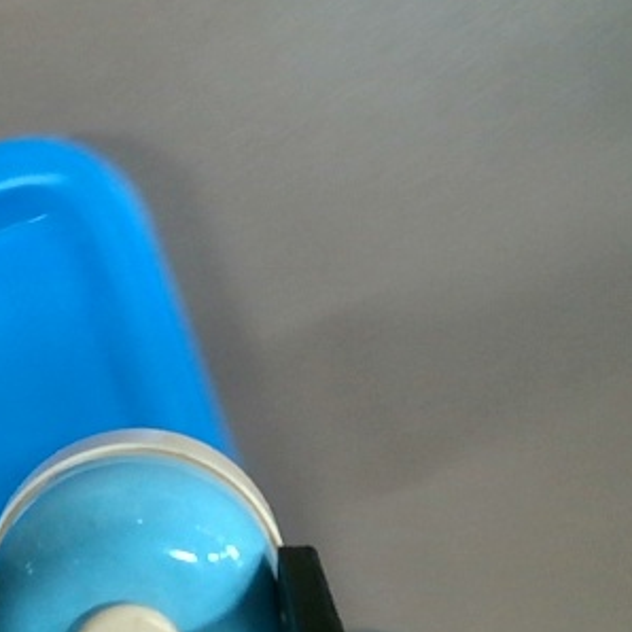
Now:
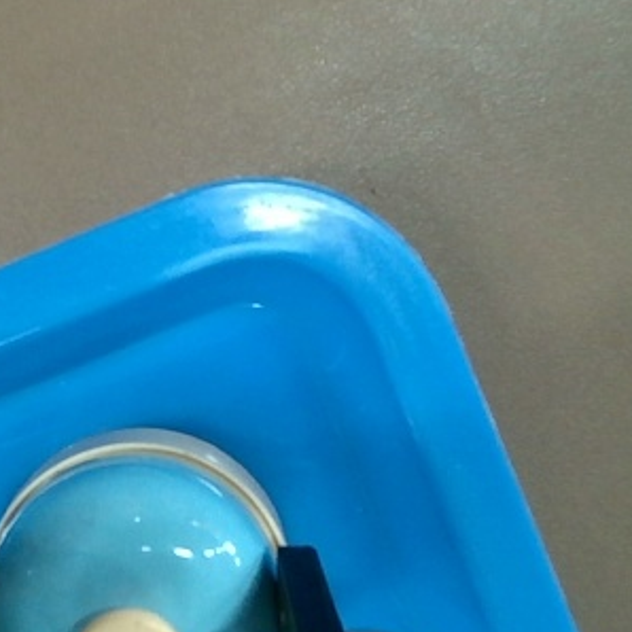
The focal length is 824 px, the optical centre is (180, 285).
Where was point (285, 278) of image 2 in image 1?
[57, 195]
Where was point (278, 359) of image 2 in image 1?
[67, 249]
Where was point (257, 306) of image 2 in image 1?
[51, 213]
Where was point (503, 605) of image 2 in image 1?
[174, 396]
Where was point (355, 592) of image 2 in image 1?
[112, 400]
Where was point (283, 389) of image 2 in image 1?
[69, 268]
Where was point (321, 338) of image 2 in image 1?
[89, 235]
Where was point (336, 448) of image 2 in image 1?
[102, 307]
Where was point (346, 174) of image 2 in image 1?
[117, 131]
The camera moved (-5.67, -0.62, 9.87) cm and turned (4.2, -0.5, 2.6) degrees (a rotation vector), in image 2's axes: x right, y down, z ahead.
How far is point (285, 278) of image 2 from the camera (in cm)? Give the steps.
Same point in image 1: (57, 195)
Lens distortion: small
Corrected for the turn = (57, 195) rotated by (-4.2, 0.5, -2.6) degrees = (62, 261)
Parallax in x = 62 - 285 = -223 px
Pixels from centre = 62 - 180 = -118 px
Depth = (focal length × move right - pixels from centre × move ahead) / parallax = (824 × (-5.67) - (-118) × 9.87) / (-223) = (-4672.08 - (-1164.66)) / (-223) = -3507.42 / (-223) = 15.7 cm
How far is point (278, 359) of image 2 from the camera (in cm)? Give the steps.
Same point in image 1: (67, 249)
Lens distortion: small
Corrected for the turn = (67, 249) rotated by (-4.2, 0.5, -2.6) degrees = (74, 314)
Parallax in x = 74 - 278 = -204 px
Pixels from centre = 74 - 180 = -106 px
Depth = (focal length × move right - pixels from centre × move ahead) / parallax = (824 × (-5.67) - (-106) × 9.87) / (-204) = (-4672.08 - (-1046.22)) / (-204) = -3625.86 / (-204) = 17.8 cm
